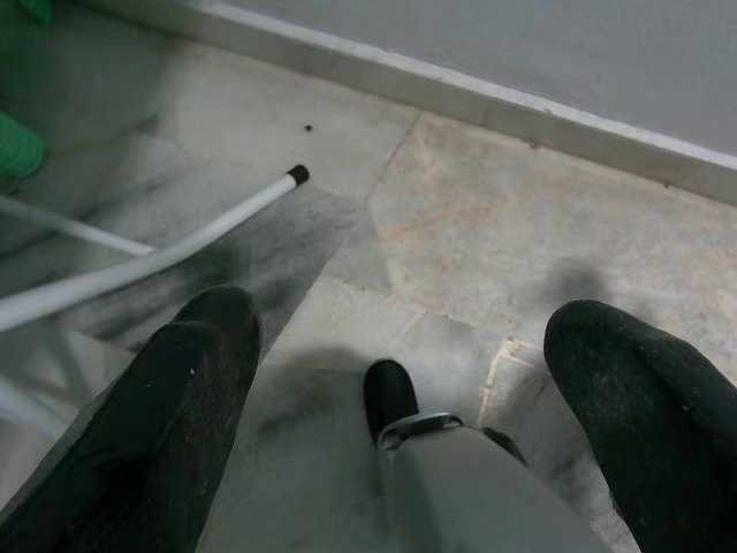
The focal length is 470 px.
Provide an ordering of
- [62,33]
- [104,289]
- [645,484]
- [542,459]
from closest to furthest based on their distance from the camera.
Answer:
1. [645,484]
2. [104,289]
3. [542,459]
4. [62,33]

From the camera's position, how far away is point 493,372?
0.657m

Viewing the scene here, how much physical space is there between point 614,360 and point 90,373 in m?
0.759

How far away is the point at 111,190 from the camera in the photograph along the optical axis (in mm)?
755

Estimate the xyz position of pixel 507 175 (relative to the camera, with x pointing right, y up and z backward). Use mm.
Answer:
(203, 154, -709)

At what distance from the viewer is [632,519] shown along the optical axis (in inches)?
2.94

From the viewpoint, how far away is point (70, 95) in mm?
823

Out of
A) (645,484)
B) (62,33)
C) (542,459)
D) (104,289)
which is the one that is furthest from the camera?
(62,33)

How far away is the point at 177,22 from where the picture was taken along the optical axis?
2.532 feet

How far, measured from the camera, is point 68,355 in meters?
0.682

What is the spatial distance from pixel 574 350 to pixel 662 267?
70.2 cm

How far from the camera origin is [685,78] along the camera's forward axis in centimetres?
54.5

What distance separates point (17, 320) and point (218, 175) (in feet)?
1.277

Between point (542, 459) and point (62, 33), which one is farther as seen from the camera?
point (62, 33)

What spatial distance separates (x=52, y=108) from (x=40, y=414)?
609 millimetres

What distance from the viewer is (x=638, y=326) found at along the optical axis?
0.262 feet

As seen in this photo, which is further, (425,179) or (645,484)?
(425,179)

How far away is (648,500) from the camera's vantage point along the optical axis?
71mm

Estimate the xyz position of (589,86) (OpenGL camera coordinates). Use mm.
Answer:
(279, 247, -603)

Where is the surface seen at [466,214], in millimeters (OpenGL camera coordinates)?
(139, 93, -698)

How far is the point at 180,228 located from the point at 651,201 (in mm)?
711

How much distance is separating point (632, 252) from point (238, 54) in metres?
0.692

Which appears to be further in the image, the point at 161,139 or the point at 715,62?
the point at 161,139
